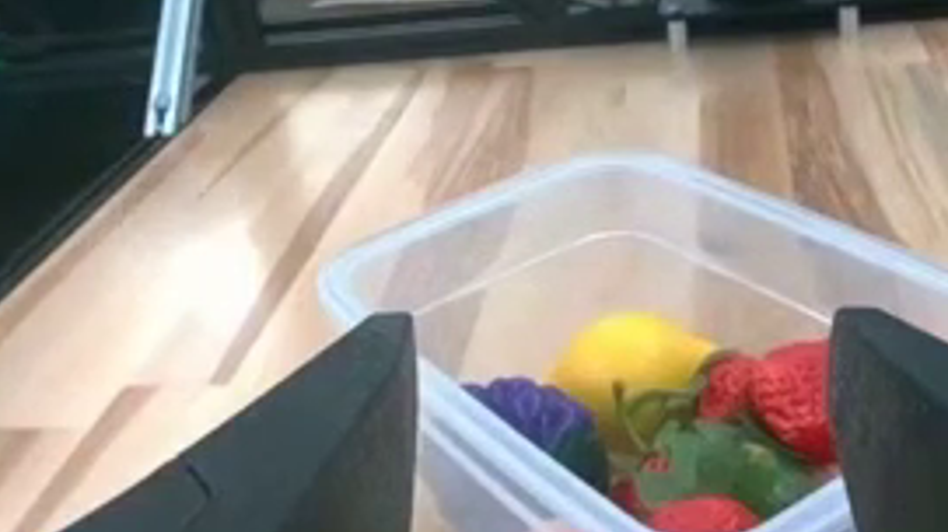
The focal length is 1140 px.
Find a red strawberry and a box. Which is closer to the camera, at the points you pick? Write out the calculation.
Red strawberry: at (788, 376), depth ≈ 30.3 cm
Box: at (603, 236), depth ≈ 37.6 cm
Comparison: 30.3 < 37.6
Answer: red strawberry
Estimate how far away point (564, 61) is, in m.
0.743
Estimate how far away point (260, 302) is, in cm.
49.5
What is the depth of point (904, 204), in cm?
50.3
